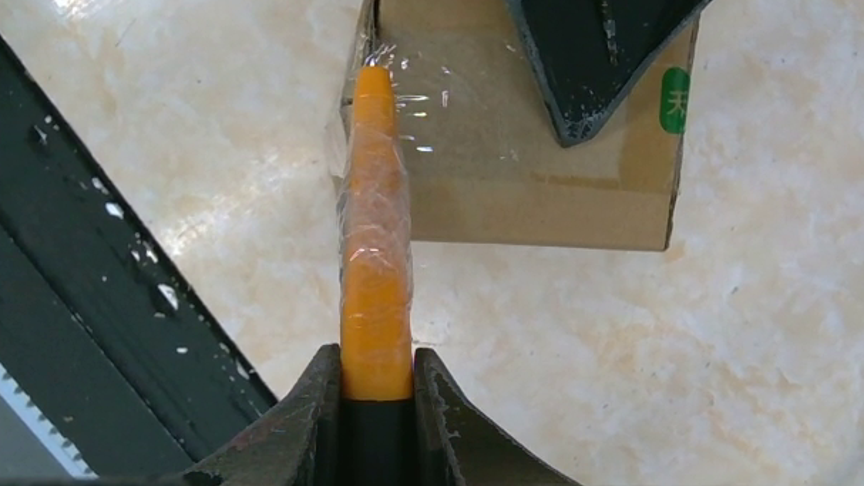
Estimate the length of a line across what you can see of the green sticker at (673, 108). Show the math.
True size: about 2.3 cm
Edges: (671, 133), (677, 68)
Size in the image = sqrt((677 - 671)^2 + (133 - 68)^2) = 65 px
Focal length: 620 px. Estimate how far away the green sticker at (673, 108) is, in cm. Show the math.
Depth = focal length * true size / size in the image = 620 * 2.3 / 65 = 21.9 cm
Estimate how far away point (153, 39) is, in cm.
36.3
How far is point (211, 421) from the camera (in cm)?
39.9
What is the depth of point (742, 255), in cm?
43.3
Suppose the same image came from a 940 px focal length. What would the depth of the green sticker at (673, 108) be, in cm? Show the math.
Depth = focal length * true size / size in the image = 940 * 2.3 / 65 = 33.3 cm
